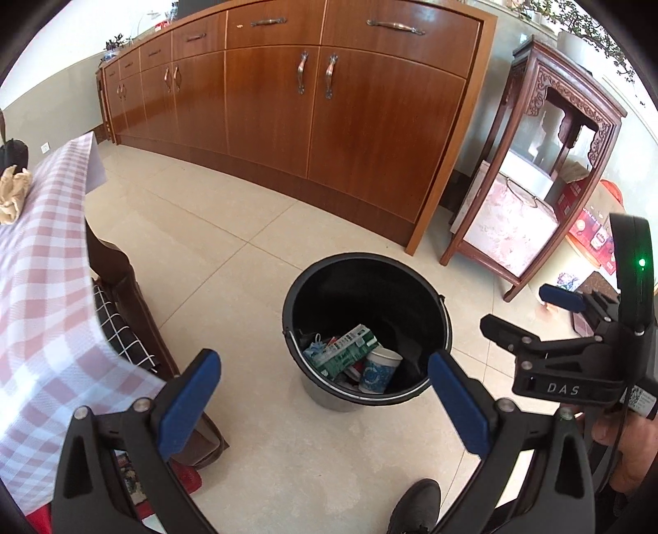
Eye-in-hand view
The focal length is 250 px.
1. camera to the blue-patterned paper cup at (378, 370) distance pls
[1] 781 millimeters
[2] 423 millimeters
[2]
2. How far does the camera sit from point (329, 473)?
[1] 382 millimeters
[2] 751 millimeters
[1]
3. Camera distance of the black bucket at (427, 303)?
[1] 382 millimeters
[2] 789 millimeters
[1]
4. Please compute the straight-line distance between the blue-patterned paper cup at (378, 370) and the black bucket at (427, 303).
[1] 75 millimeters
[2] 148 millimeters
[2]
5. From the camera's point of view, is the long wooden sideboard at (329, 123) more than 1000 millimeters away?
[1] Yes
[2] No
[2]
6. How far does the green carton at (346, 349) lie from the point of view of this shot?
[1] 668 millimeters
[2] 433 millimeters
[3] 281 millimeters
[2]
